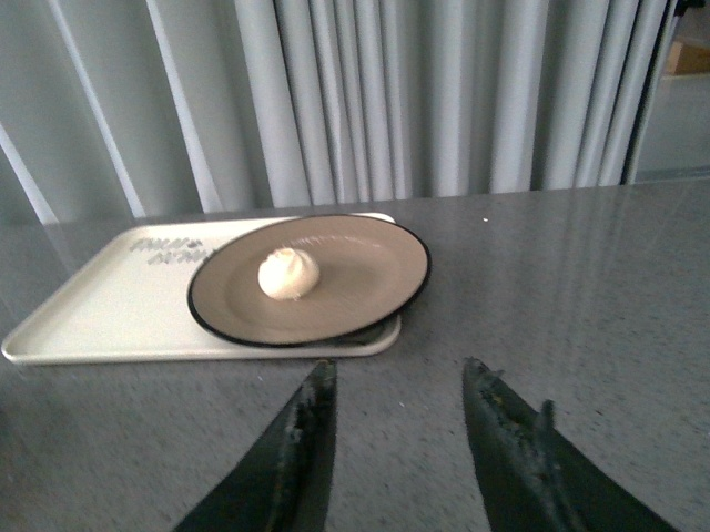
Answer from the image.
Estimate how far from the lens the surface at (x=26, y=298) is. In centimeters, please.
51.7 cm

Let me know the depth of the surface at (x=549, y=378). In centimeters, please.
34.0 cm

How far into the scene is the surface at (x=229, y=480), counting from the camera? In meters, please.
0.063 m

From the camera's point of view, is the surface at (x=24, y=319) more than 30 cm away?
yes

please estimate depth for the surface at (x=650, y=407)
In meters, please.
0.308 m

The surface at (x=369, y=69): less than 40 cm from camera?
no

